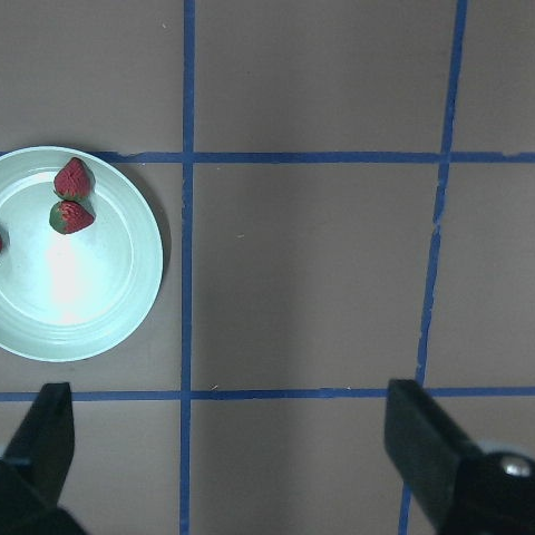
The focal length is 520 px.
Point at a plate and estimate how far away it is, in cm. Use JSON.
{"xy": [94, 313], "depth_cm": 49.8}
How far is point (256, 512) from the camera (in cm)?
56.1
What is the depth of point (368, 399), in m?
0.534
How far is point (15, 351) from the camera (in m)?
0.482
